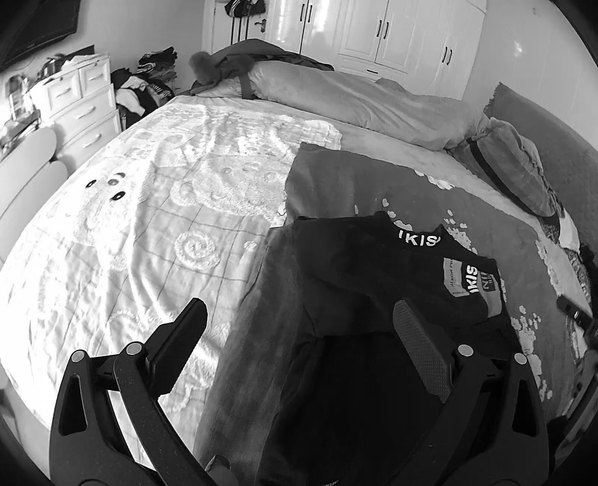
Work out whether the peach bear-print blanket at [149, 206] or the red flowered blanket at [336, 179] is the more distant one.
red flowered blanket
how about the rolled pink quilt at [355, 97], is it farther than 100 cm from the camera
no
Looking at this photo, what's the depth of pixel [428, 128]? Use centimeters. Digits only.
66.5
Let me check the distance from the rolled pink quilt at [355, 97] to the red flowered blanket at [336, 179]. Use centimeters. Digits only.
48.6
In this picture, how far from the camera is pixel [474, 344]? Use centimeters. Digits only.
23.0
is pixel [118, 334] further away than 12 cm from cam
yes
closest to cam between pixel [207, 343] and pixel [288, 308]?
pixel [207, 343]
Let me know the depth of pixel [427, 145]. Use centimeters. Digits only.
71.5
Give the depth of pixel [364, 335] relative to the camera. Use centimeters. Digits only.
23.1
